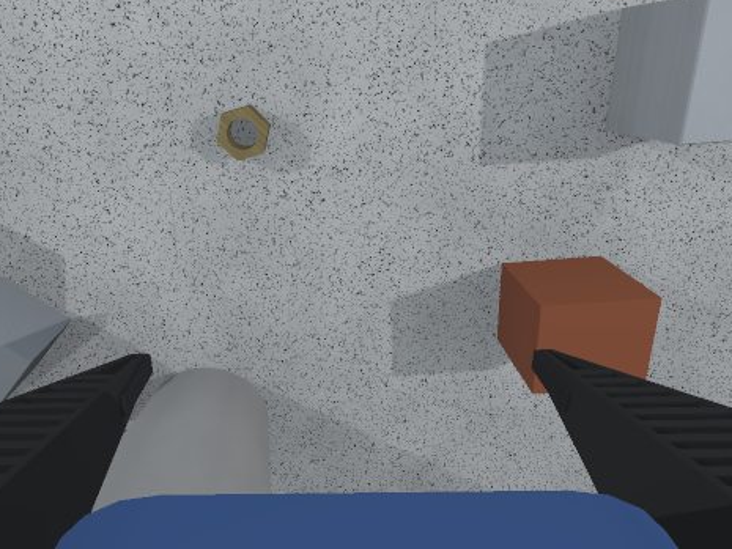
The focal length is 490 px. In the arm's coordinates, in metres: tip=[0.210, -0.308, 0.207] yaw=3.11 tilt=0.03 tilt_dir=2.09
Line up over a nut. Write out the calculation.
Nut: at (229, 139)
Going straight down, the gripper lands at: (330, 216)
Gap right in the picture ~ -0.041 m
Gap up in the picture ~ 0.036 m
Picture right, in the arm's axes = (cos(yaw), sin(yaw)) = (cos(3.11), sin(3.11)) = (-1.000, 0.032)
Picture up, in the arm's axes = (-sin(yaw), cos(yaw)) = (-0.032, -1.000)
Move = gap right * picture right + gap up * picture up = -0.041 * (-1.000, 0.032) + 0.036 * (-0.032, -1.000) = (0.040, -0.037) m
Goal = tip + move = (0.210, -0.308) + (0.040, -0.037) = (0.250, -0.345) m
Distance to move = sqrt(0.040**2 + (-0.037)**2) = 0.054 m
Lined up before moving (within 0.02 m)? 0.054 >= 0.02, so no
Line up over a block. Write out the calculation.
Block: at (576, 315)
Going straight down, the gripper lands at: (330, 216)
Gap right in the picture ~ 0.095 m
Gap up in the picture ~ -0.029 m
Picture right, in the arm's axes = (cos(yaw), sin(yaw)) = (cos(3.11), sin(3.11)) = (-1.000, 0.032)
Picture up, in the arm's axes = (-sin(yaw), cos(yaw)) = (-0.032, -1.000)
Move = gap right * picture right + gap up * picture up = 0.095 * (-1.000, 0.032) + (-0.029) * (-0.032, -1.000) = (-0.094, 0.032) m
Goal = tip + move = (0.210, -0.308) + (-0.094, 0.032) = (0.116, -0.276) m
Distance to move = sqrt((-0.094)**2 + 0.032**2) = 0.099 m
Lined up before moving (within 0.02 m)? 0.099 >= 0.02, so no
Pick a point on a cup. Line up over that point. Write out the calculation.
Cup: at (194, 441)
Going straight down, the gripper lands at: (330, 216)
Gap right in the picture ~ -0.055 m
Gap up in the picture ~ -0.074 m
Picture right, in the arm's axes = (cos(yaw), sin(yaw)) = (cos(3.11), sin(3.11)) = (-1.000, 0.032)
Picture up, in the arm's axes = (-sin(yaw), cos(yaw)) = (-0.032, -1.000)
Move = gap right * picture right + gap up * picture up = -0.055 * (-1.000, 0.032) + (-0.074) * (-0.032, -1.000) = (0.057, 0.072) m
Goal = tip + move = (0.210, -0.308) + (0.057, 0.072) = (0.267, -0.236) m
Distance to move = sqrt(0.057**2 + 0.072**2) = 0.092 m
Lined up before moving (within 0.02 m)? 0.092 >= 0.02, so no
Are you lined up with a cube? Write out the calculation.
Cube: at (674, 71)
Going straight down, the gripper lands at: (330, 216)
Gap right in the picture ~ 0.116 m
Gap up in the picture ~ 0.061 m
Picture right, in the arm's axes = (cos(yaw), sin(yaw)) = (cos(3.11), sin(3.11)) = (-1.000, 0.032)
Picture up, in the arm's axes = (-sin(yaw), cos(yaw)) = (-0.032, -1.000)
Move = gap right * picture right + gap up * picture up = 0.116 * (-1.000, 0.032) + 0.061 * (-0.032, -1.000) = (-0.118, -0.057) m
Goal = tip + move = (0.210, -0.308) + (-0.118, -0.057) = (0.092, -0.365) m
Distance to move = sqrt((-0.118)**2 + (-0.057)**2) = 0.131 m
Lined up (within 0.02 m)? 0.131 >= 0.02, so no
